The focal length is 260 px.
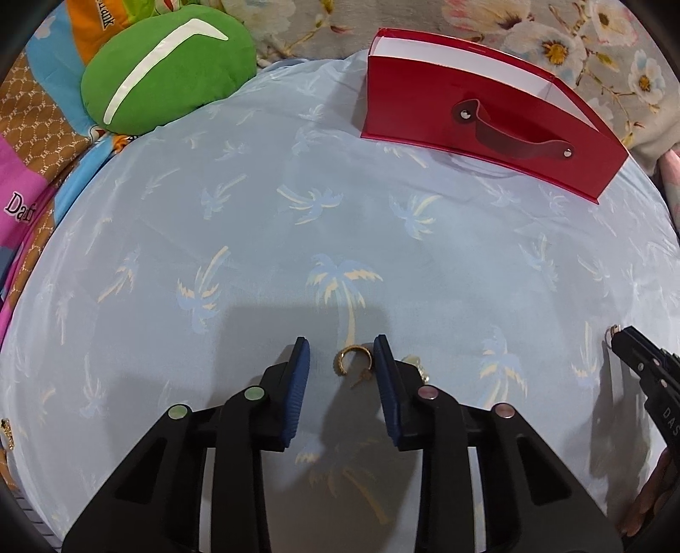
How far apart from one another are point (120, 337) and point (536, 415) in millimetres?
263

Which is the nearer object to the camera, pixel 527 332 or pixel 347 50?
pixel 527 332

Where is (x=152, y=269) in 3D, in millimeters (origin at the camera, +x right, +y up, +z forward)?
(-137, 5, 156)

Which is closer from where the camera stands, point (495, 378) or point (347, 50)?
point (495, 378)

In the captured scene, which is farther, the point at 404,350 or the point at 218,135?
the point at 218,135

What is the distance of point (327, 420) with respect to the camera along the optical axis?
0.109 m

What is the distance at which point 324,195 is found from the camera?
18.9cm

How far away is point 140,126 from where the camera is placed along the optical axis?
0.293m

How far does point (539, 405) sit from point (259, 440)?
14.4cm

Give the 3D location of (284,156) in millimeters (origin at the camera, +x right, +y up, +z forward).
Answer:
(-52, 112, 222)

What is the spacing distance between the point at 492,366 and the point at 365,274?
0.090 meters

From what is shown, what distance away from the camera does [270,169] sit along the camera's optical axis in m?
0.211

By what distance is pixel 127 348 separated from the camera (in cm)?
12.3

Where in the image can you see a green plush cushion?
(166, 64)

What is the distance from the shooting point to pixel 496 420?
62 millimetres

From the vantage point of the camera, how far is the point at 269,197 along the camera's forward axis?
0.622 feet

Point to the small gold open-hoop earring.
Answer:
(353, 362)

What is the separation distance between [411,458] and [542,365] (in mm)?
95

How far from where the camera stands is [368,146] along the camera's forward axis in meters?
0.228

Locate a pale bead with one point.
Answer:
(419, 368)
